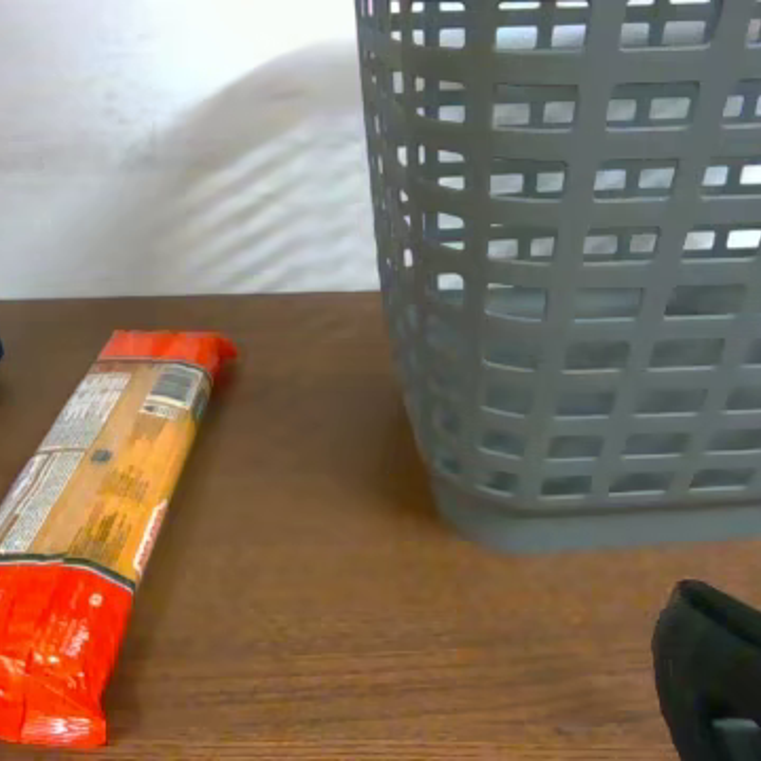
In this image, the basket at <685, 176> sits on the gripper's right.
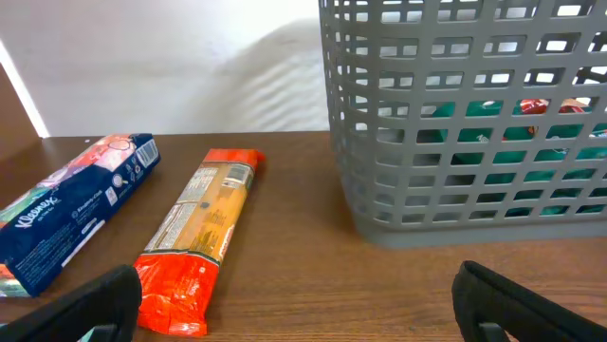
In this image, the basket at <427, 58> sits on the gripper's right.
